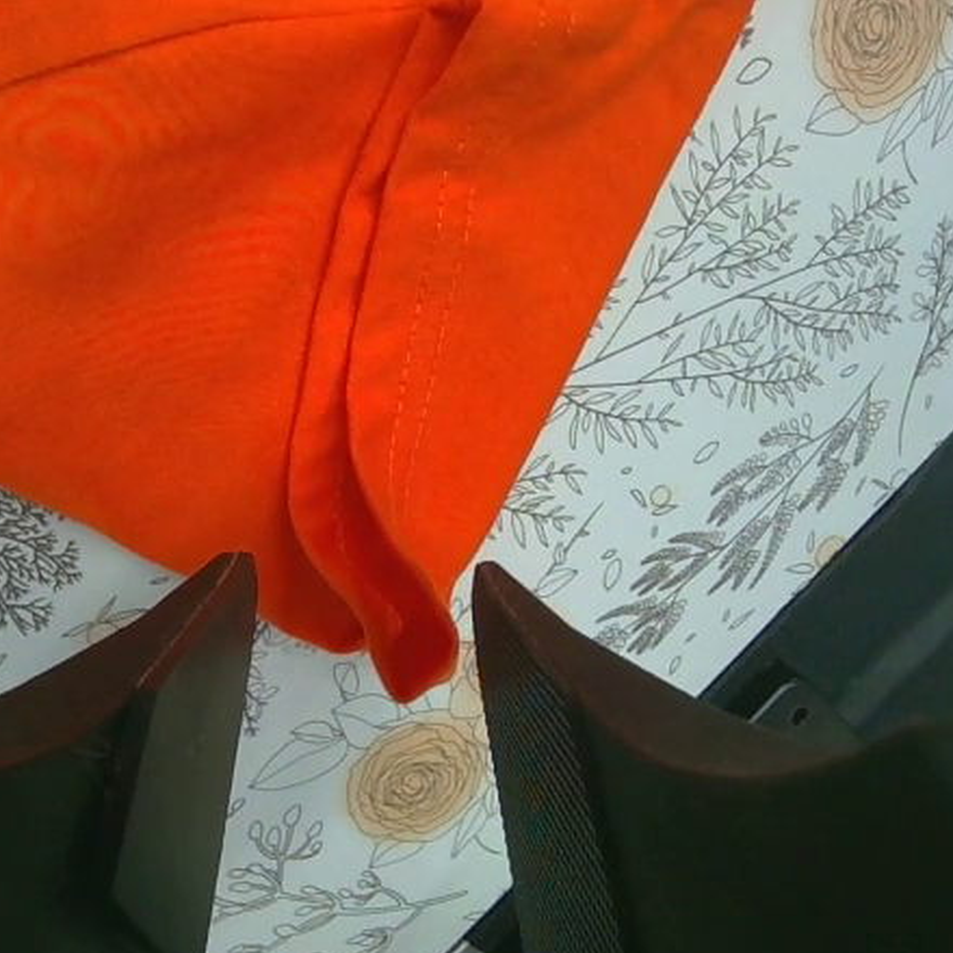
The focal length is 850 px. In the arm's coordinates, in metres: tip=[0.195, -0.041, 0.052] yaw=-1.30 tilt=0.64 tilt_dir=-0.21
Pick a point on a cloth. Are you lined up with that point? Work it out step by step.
Cloth: at (230, 247)
Where the gripper would land if it went straight down: (307, 512)
Error right in the image ≈ -0.013 m
Error up in the image ≈ 0.053 m
Image right, in the arm's axes = (cos(yaw), sin(yaw)) = (cos(-1.30), sin(-1.30)) = (0.267, -0.964)
Image up, in the arm's axes = (-sin(yaw), cos(yaw)) = (0.964, 0.267)
Move = error right * image right + error up * image up = -0.013 * (0.267, -0.964) + 0.053 * (0.964, 0.267) = (0.048, 0.027) m
Goal = tip + move = (0.195, -0.041) + (0.048, 0.027) = (0.243, -0.014) m
Distance to move = sqrt(0.048^2 + 0.027^2) = 0.055 m
Lined up (within 0.02 m)? 0.055 >= 0.02, so no
